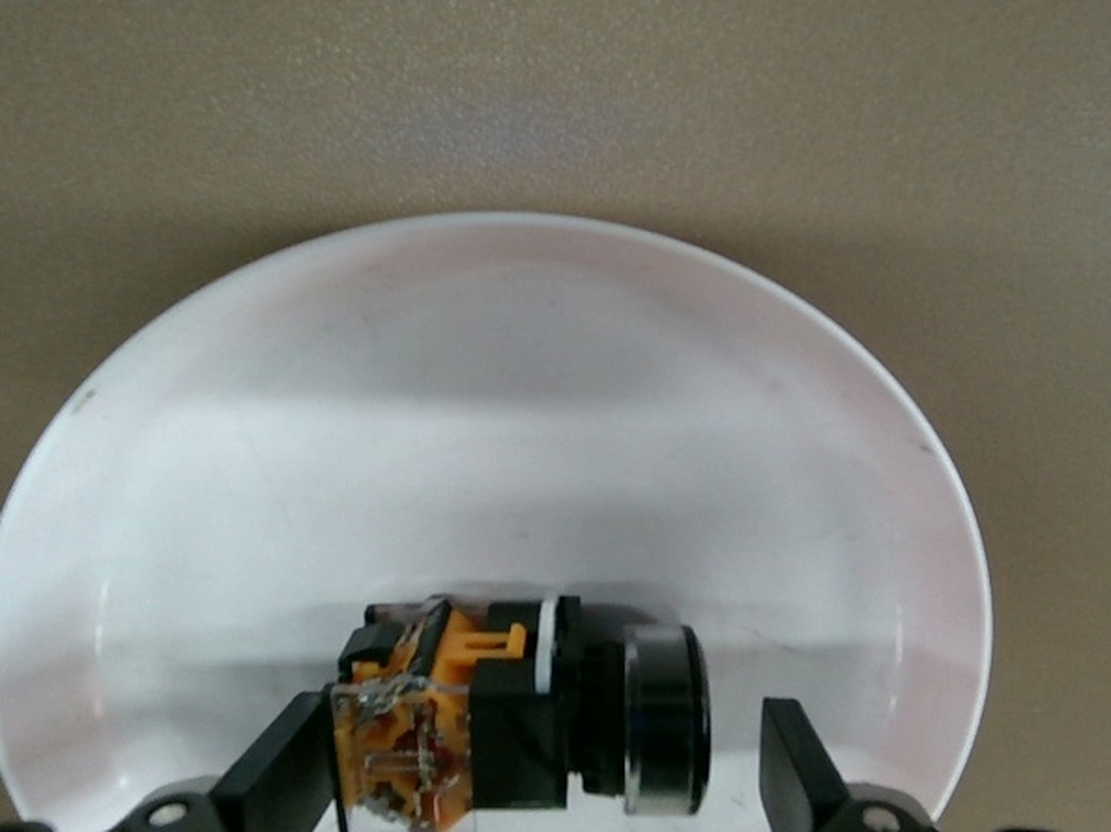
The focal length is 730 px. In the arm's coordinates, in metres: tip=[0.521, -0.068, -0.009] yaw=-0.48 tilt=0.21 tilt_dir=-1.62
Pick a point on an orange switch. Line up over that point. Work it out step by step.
Orange switch: pixel (515, 720)
Where the gripper would land: (555, 715)
Error right in the image ≈ -0.007 m
Error up in the image ≈ 0.026 m
Image right, in the arm's axes = (cos(yaw), sin(yaw)) = (cos(-0.48), sin(-0.48)) = (0.887, -0.462)
Image up, in the arm's axes = (-sin(yaw), cos(yaw)) = (0.462, 0.887)
Move = error right × image right + error up × image up = -0.007 × (0.887, -0.462) + 0.026 × (0.462, 0.887) = (0.006, 0.026) m
Target = tip + move = (0.521, -0.068) + (0.006, 0.026) = (0.527, -0.042) m
Distance to move = √(0.006² + 0.026²) = 0.027 m
Lined up before moving (within 0.02 m)? 0.027 ≥ 0.02, so no
